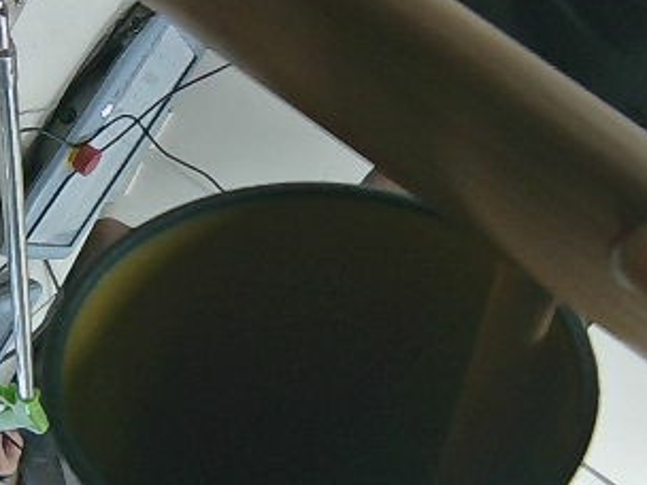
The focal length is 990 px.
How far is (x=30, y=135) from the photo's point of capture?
885mm

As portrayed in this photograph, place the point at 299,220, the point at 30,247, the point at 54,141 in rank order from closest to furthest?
the point at 299,220 < the point at 54,141 < the point at 30,247

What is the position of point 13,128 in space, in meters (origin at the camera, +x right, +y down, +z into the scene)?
(-0.234, -0.086, 0.736)

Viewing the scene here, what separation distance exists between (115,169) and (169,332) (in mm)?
938

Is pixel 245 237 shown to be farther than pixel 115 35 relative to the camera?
No

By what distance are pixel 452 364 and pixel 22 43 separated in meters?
0.657

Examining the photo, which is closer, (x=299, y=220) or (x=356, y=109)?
(x=356, y=109)

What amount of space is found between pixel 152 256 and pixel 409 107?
5.8 centimetres

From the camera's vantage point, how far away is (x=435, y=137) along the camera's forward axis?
12.7 cm

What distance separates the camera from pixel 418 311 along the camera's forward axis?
0.573 ft

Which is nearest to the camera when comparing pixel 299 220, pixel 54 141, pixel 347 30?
pixel 347 30

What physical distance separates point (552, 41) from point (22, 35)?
845 mm

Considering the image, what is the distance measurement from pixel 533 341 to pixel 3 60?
1.958 ft

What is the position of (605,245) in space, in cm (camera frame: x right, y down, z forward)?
(3.5, 0.0, 12.5)

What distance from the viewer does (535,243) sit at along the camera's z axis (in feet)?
0.424

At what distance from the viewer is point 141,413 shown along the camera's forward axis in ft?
0.575

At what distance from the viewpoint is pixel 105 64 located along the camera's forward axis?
90.4cm

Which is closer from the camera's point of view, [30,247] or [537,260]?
[537,260]

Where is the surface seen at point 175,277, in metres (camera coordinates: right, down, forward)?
(-0.026, 0.006, 0.170)

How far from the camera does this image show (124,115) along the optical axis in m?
0.979

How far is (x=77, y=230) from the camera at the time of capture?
1097mm

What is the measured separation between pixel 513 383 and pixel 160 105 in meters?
0.965

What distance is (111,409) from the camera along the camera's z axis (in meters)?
0.168
